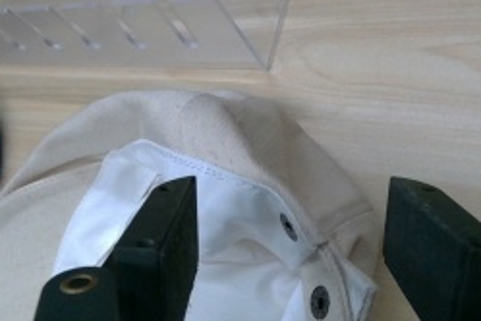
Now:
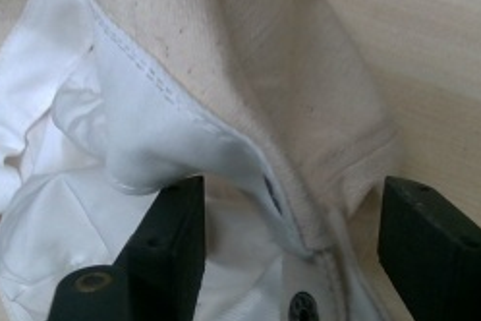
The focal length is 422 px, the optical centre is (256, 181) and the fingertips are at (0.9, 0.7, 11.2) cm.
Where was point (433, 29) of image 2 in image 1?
[383, 140]
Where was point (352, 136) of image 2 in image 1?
[338, 207]
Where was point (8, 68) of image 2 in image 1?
[82, 220]
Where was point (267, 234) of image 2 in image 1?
[287, 277]
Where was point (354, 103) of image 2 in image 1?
[336, 190]
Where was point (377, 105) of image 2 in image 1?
[353, 190]
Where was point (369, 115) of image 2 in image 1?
[348, 196]
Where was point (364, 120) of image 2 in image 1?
[344, 199]
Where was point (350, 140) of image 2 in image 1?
[337, 209]
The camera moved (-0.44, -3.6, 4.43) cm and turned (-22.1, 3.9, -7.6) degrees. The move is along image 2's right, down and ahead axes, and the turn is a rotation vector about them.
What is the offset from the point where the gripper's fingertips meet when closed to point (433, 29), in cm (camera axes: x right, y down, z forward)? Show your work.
Same point in image 1: (383, 140)
Lens distortion: small
Corrected for the turn = (383, 140) rotated by (22.1, -3.9, 7.6) degrees = (381, -19)
Parallax in x = 381 − 433 = -52 px
Pixels from centre = 381 − 256 = 125 px
Depth = (focal length × move right − pixels from centre × move ahead) ÷ parallax = (422 × (-0.44) − 125 × 4.43) ÷ (-52) = (-185.68 − 553.75) ÷ (-52) = -739.43 ÷ (-52) = 14.2 cm
Right of the camera = (x − centre x) × depth ÷ focal length = (433 − 256) × 14.2 ÷ 422 = 6.0 cm
Down from the camera = (y − centre y) × depth ÷ focal length = (29 − 181) × 14.2 ÷ 422 = -5.1 cm
From the fingertips = (right, down, depth) − fingertips = (6.0, -5.1, 14.2) − (0.9, 0.7, 11.2) = (5.1, -5.8, 3.0) cm
Would the fingertips close on that exact spot? no
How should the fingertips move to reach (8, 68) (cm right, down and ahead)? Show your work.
Same point in image 1: (82, 220)
Lens distortion: small
Corrected for the turn = (82, 220) rotated by (22.1, -3.9, 7.6) degrees = (44, 24)
Parallax in y = 24 − 68 = -44 px
Pixels from centre = 24 − 181 = -157 px
Depth = (focal length × move down − pixels from centre × move ahead) ÷ parallax = (422 × (-3.6) − (-157) × 4.43) ÷ (-44) = (-1519.2 − (-695.51)) ÷ (-44) = -823.69 ÷ (-44) = 18.7 cm
Right of the camera = (x − centre x) × depth ÷ focal length = (8 − 256) × 18.7 ÷ 422 = -11.0 cm
Down from the camera = (y − centre y) × depth ÷ focal length = (68 − 181) × 18.7 ÷ 422 = -5.0 cm
From the fingertips = (right, down, depth) − fingertips = (-11.0, -5.0, 18.7) − (0.9, 0.7, 11.2) = (-11.9, -5.7, 7.5) cm
Would the fingertips close on that exact spot? no
